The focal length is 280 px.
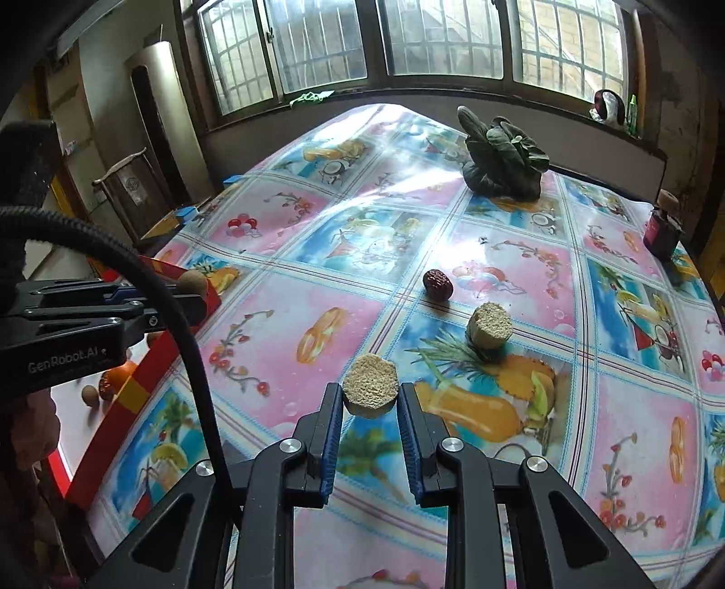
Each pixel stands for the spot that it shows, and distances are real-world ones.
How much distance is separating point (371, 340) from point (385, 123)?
0.438 meters

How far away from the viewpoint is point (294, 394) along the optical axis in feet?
0.574

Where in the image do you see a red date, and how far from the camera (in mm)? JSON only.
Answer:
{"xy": [438, 284], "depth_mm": 201}

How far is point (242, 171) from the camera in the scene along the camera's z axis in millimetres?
1546

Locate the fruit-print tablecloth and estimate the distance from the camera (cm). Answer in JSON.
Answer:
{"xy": [317, 281], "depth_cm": 24.7}

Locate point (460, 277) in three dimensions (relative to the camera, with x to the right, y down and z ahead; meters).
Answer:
(0.080, -0.038, 0.225)

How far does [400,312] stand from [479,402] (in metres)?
0.088

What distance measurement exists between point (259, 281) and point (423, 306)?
16.0 centimetres

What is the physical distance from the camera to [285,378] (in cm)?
18.4

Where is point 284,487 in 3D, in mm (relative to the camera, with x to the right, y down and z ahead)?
(-21, 43, 61)

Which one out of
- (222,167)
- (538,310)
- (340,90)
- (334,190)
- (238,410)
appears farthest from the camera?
(222,167)

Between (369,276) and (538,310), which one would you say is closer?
(538,310)

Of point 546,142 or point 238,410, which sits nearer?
point 238,410

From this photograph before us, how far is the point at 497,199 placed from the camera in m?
0.319

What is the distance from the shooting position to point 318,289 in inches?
9.44

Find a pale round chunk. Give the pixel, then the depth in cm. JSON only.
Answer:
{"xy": [370, 390], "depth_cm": 11.6}

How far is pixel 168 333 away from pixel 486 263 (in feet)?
0.943

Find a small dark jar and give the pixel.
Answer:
(662, 229)

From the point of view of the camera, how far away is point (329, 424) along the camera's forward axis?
0.089 m

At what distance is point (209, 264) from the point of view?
30.5cm

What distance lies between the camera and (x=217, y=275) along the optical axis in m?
0.283
